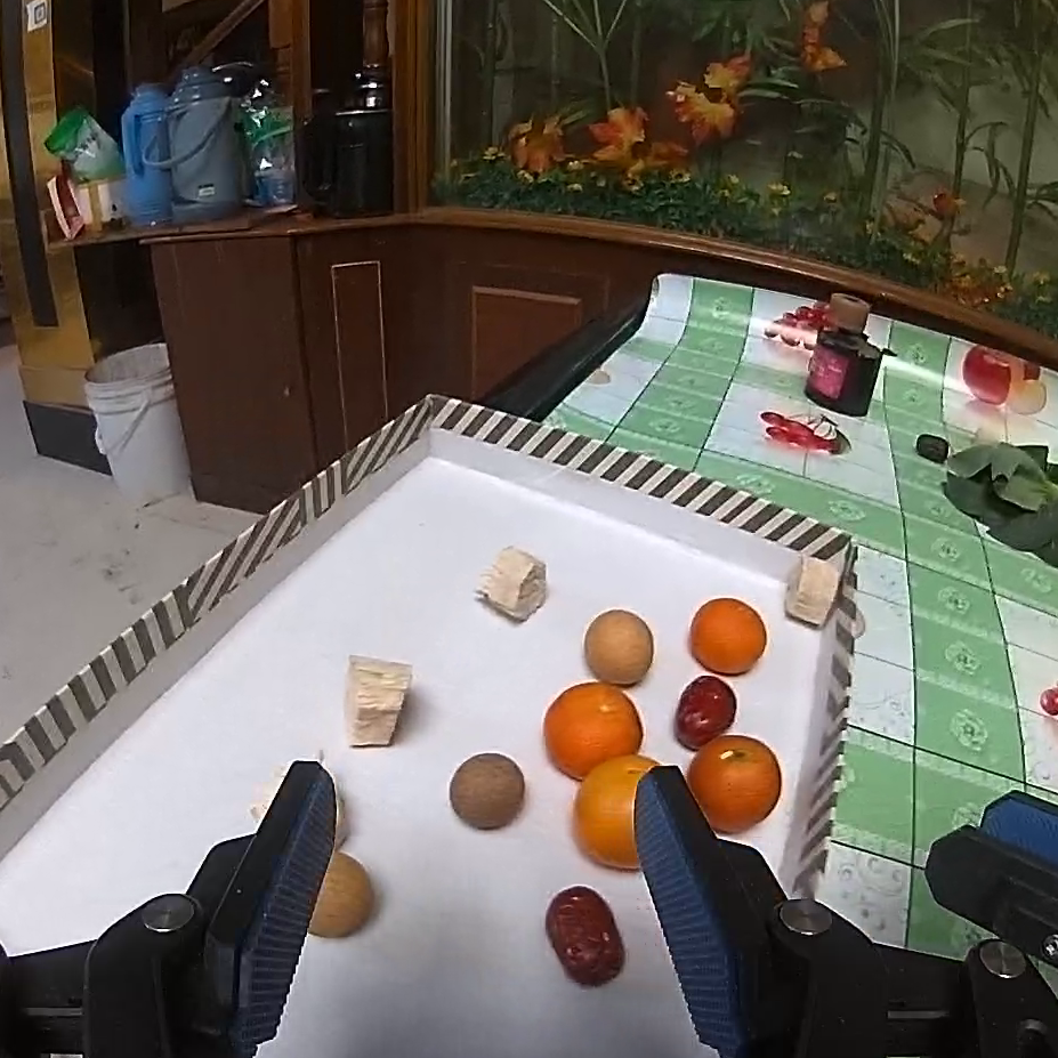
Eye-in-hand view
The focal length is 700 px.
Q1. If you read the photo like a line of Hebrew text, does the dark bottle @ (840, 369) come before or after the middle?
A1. before

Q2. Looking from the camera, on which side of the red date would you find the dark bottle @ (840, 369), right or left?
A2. right

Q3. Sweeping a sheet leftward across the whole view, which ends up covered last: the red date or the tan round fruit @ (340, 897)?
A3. the tan round fruit

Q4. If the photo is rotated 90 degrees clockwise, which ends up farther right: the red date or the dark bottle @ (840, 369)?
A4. the dark bottle

